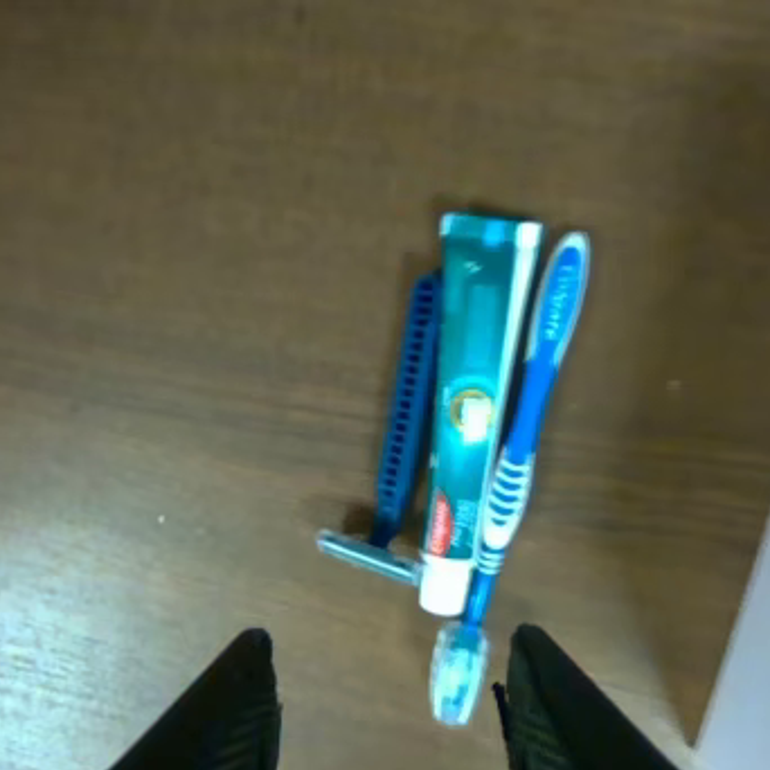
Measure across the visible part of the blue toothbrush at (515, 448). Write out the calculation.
True span ≈ 19.2 cm
Edges: (444, 723), (572, 233)
Apparent span = √((572 − 444)² + (723 − 233)²) = 506 px
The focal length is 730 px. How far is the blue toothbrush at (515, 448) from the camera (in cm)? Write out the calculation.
Distance = focal length × true span ÷ apparent span = 730 × 19.2 ÷ 506 = 27.7 cm
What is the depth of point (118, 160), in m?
0.291
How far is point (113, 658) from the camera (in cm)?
32.7
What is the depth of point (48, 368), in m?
0.310
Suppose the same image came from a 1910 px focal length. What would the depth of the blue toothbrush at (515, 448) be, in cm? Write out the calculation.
Distance = focal length × true span ÷ apparent span = 1910 × 19.2 ÷ 506 = 72.5 cm
